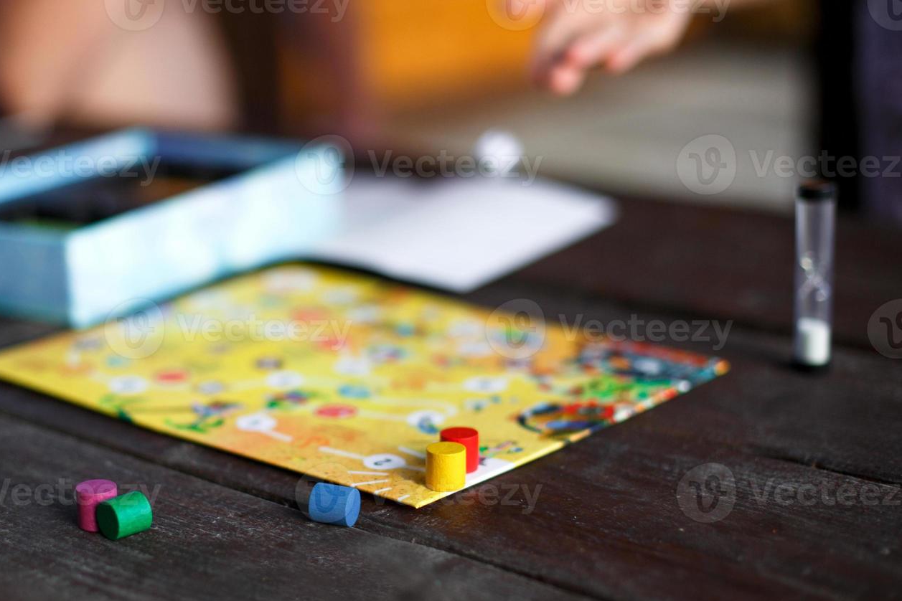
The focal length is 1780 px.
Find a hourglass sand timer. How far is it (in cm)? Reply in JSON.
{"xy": [814, 272], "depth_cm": 86.0}
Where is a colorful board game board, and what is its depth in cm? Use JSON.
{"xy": [351, 375], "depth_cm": 85.9}
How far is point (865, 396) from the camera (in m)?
0.815
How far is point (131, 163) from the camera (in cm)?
113.8
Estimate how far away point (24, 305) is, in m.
0.964
